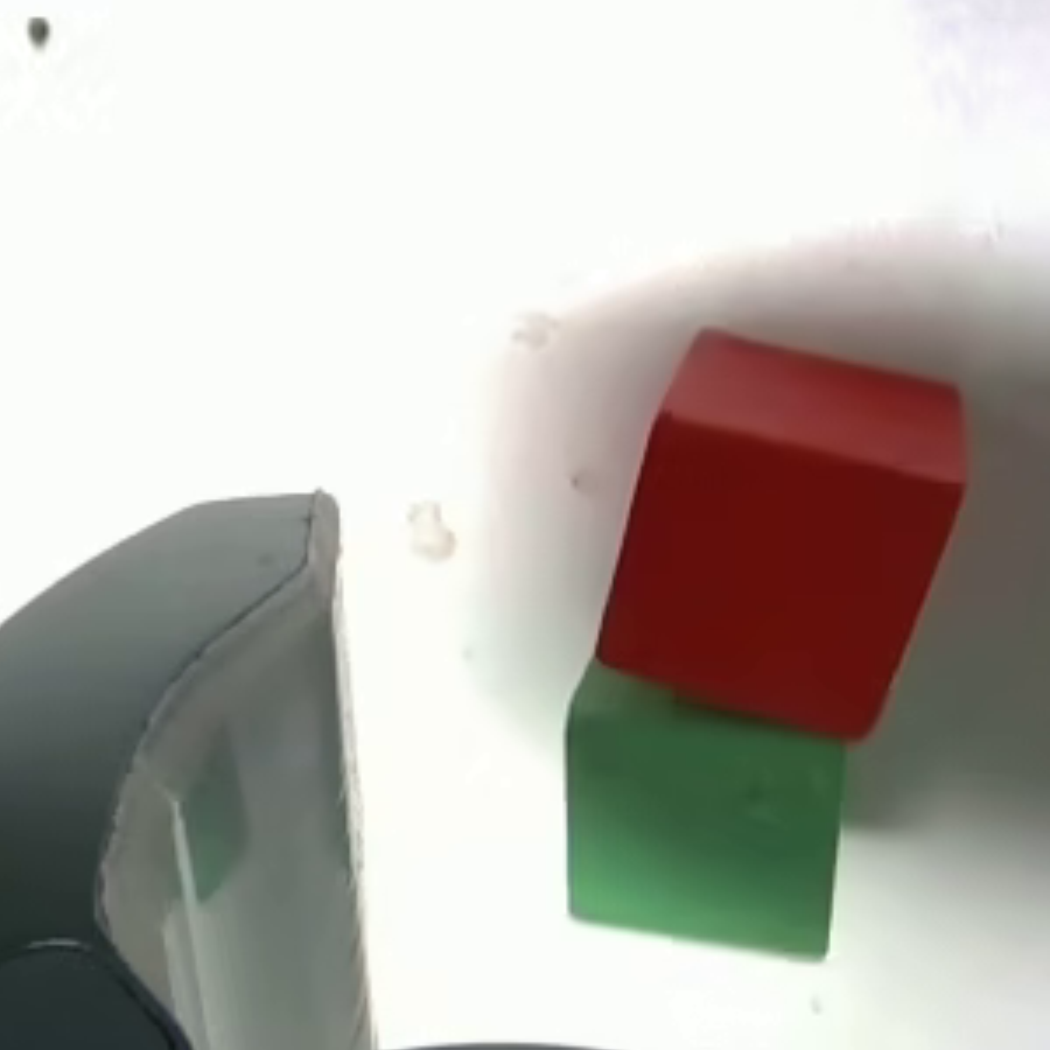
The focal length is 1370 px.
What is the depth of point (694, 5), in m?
0.192
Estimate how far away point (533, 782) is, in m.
0.262
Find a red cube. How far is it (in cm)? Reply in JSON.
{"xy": [799, 495], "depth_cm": 17.8}
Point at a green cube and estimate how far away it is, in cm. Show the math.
Location: (705, 817)
Opposite edges: (568, 791), (838, 832)
Apparent size = sqrt((838 - 568)^2 + (832 - 791)^2) = 273 px
Real size: about 3.9 cm
Distance = focal length * real size / apparent size = 1370 * 3.9 / 273 = 19.6 cm
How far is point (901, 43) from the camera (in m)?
0.185
